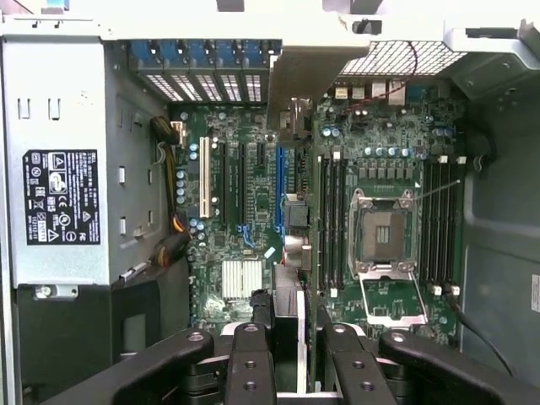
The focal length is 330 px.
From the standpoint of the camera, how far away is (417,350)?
9.4 cm

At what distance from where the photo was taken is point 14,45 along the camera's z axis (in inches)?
8.51

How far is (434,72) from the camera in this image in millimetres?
320

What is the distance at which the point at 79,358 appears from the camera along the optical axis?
0.747 feet

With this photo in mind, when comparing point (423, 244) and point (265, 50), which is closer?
point (265, 50)

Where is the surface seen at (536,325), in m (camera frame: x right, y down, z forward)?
(0.222, 0.099, 0.273)

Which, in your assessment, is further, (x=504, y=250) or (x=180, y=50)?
(x=504, y=250)

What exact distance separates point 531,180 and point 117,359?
360mm

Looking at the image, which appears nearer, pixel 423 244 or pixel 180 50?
pixel 180 50

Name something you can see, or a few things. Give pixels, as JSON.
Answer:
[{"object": "gpu", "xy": [295, 84]}]

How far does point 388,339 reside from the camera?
0.331 ft

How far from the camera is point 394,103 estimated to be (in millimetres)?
336

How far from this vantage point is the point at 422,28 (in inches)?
8.45

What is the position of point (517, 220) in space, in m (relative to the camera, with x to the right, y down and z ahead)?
(0.224, 0.013, 0.296)

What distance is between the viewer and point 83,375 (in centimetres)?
22.9

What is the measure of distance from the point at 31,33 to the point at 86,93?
49 mm

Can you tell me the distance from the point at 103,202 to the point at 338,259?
246 mm

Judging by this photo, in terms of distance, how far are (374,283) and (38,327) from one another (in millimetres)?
316
